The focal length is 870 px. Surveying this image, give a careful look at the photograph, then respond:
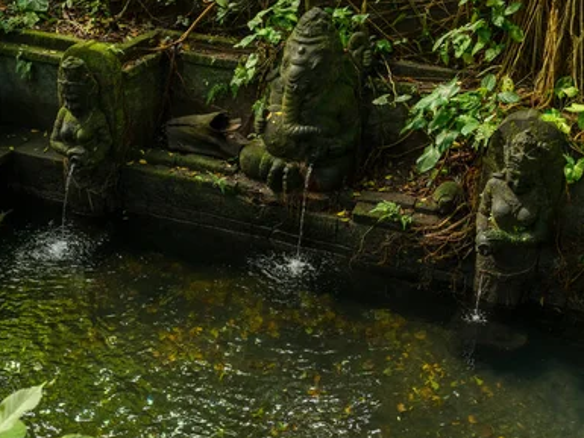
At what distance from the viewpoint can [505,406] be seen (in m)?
5.69

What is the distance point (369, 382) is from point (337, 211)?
1.89 m

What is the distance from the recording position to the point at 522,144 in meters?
6.20

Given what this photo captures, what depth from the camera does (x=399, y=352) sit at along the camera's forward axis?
6172mm

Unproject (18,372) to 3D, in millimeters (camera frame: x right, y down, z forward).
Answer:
(-1835, 1031, 5722)

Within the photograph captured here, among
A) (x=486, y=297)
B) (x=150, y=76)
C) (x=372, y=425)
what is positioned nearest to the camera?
(x=372, y=425)

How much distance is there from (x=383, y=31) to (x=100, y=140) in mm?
2795

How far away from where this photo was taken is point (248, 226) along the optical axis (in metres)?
7.65

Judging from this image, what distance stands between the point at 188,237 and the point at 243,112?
1447 millimetres

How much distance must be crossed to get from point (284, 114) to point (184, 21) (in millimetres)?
2198

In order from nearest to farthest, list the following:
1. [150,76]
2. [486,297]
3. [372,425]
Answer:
[372,425] < [486,297] < [150,76]

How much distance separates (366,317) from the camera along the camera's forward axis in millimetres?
6580

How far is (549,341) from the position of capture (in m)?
6.42

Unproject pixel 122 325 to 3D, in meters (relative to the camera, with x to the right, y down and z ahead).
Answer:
(-1.25, 0.78, 6.31)

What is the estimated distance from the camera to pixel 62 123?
24.6 ft

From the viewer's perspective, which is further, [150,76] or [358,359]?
[150,76]

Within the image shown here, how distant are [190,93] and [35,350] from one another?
11.2 feet

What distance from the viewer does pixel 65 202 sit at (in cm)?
777

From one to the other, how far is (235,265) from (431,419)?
90.6 inches

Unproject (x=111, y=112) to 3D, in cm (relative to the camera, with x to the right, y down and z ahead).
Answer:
(-158, -93, 751)

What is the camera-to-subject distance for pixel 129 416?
5388mm

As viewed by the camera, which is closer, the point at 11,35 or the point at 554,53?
the point at 554,53

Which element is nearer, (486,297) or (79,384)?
(79,384)
